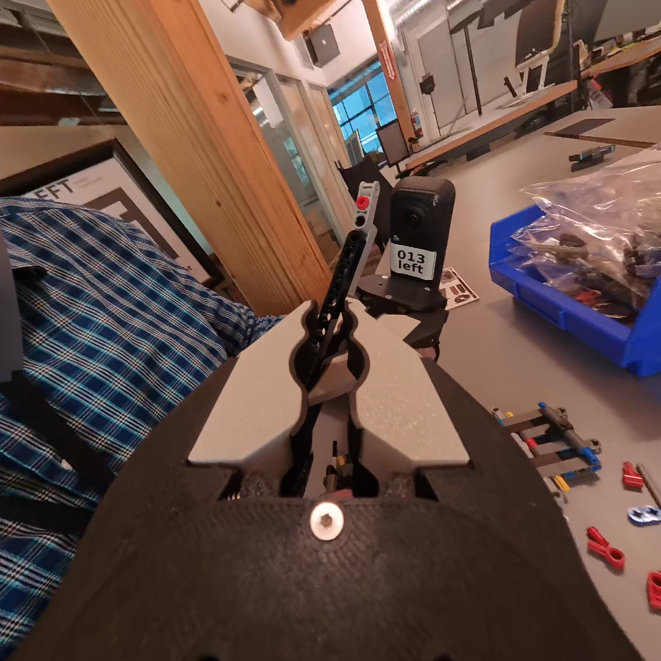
distance from the wooden post seen at (179, 143) to the spot at pixel (201, 418) ... 640 millimetres
nearest pick (the spot at pixel (66, 80), the wooden post seen at (179, 143)) ... The wooden post seen at (179, 143)
depth order the spot at pixel (510, 347) vs the spot at pixel (465, 297) - farther ... The spot at pixel (465, 297)
